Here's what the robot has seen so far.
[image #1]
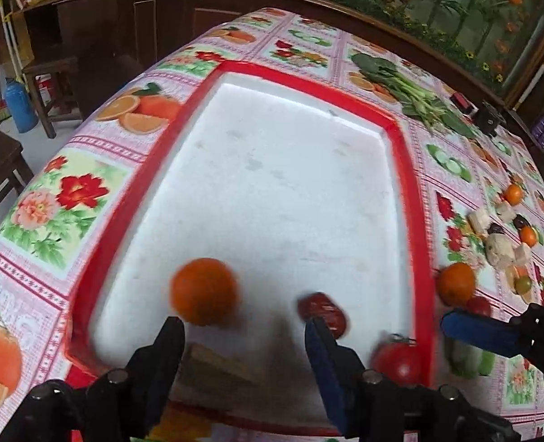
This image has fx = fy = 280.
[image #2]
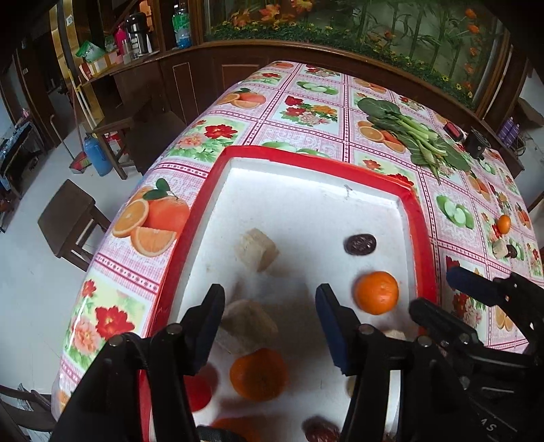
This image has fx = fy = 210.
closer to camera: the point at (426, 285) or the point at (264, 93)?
The point at (426, 285).
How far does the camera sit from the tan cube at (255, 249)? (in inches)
Approximately 5.6 inches.
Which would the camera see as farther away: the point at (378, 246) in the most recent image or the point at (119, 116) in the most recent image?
The point at (119, 116) in the most recent image.
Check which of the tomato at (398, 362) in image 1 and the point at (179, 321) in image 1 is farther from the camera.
The tomato at (398, 362) in image 1.
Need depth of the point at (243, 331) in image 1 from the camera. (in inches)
Approximately 5.7 inches.
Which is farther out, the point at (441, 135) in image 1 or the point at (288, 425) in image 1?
The point at (441, 135) in image 1.
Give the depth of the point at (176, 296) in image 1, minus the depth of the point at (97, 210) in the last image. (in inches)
-17.8 inches.
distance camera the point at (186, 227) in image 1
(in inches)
Approximately 6.8 inches.
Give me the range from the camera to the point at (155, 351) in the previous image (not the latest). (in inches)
Approximately 3.2 inches.
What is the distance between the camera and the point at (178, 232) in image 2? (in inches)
Approximately 6.7 inches.
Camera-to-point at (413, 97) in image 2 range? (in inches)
Approximately 30.5 inches.
